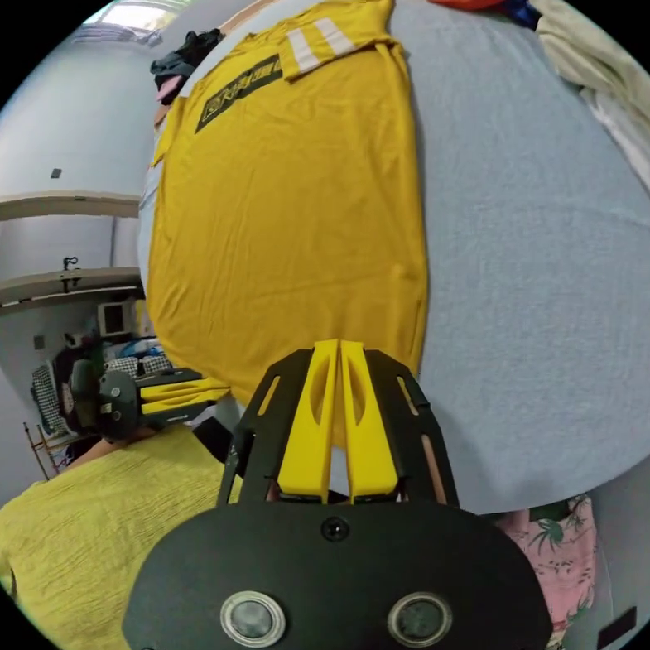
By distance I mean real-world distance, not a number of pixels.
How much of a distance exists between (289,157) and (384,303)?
26.2 centimetres

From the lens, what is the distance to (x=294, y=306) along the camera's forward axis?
30.7cm

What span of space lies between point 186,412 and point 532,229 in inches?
21.17

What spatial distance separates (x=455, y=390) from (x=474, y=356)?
0.135ft

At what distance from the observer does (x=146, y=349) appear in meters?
1.432

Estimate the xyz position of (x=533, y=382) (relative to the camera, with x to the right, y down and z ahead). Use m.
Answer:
(0.210, 0.052, 0.168)

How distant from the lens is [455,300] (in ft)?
0.686

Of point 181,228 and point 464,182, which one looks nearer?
point 464,182

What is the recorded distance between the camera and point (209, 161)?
1.335ft

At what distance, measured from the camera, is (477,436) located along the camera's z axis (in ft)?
0.652

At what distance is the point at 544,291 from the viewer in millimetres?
161

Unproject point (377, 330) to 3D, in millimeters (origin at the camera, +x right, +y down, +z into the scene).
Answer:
(58, 6, 250)

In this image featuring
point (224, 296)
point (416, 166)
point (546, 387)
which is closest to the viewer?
point (546, 387)

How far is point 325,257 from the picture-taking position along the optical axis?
0.916ft

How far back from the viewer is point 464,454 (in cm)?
20.5

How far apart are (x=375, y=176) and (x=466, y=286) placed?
0.161 meters

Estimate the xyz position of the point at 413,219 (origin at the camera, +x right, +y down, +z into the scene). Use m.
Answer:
(0.091, -0.114, 0.221)

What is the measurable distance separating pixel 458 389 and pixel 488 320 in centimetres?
7.8

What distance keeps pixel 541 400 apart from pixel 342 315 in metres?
0.243

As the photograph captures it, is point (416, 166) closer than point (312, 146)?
Yes

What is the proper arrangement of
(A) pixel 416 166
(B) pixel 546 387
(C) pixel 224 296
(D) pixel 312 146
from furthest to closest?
(C) pixel 224 296
(D) pixel 312 146
(A) pixel 416 166
(B) pixel 546 387

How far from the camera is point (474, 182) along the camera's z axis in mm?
188

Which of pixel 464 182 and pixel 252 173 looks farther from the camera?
pixel 252 173
